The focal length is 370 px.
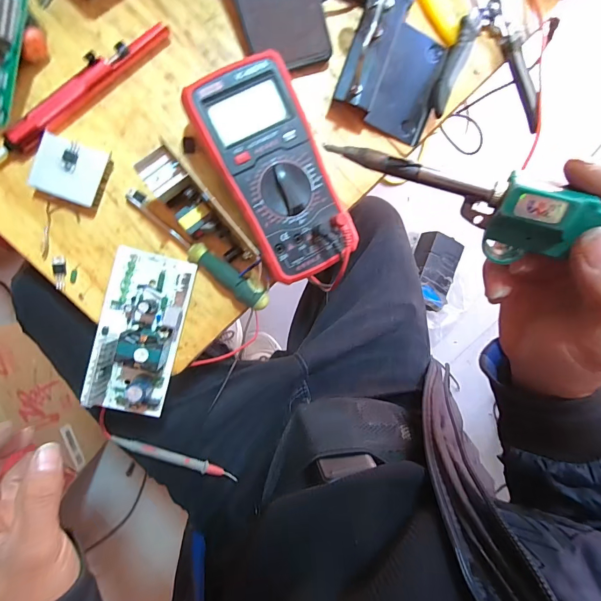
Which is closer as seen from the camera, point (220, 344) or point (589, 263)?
point (589, 263)

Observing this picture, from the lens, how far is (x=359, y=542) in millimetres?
298

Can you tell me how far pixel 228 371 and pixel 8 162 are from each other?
0.30 m

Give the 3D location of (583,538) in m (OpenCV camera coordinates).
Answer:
(0.172, 0.144, 0.222)

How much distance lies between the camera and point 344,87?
340 mm

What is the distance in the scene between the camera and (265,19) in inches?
12.96

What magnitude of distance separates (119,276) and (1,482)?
19.1 centimetres

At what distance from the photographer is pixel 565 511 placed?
0.937 ft

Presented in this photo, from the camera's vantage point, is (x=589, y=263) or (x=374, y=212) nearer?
(x=589, y=263)

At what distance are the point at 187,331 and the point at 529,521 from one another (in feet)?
1.00

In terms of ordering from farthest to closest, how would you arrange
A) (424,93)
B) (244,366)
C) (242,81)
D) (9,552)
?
(244,366)
(424,93)
(242,81)
(9,552)

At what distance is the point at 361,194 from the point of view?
1.231 feet

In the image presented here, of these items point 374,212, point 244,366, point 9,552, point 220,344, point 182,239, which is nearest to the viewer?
point 9,552

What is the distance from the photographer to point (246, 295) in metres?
0.34

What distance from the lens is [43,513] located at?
238 millimetres

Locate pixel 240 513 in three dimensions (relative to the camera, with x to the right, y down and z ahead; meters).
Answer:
(-0.065, 0.233, 0.400)

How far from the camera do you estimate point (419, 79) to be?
0.37m

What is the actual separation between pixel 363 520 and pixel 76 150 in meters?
0.40

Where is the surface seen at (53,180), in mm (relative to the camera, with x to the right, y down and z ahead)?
(-212, -103, 314)

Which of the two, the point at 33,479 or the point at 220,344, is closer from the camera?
the point at 33,479

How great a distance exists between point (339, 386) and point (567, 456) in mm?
273

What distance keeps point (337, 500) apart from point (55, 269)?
0.33 meters

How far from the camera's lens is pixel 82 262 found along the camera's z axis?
0.34 metres
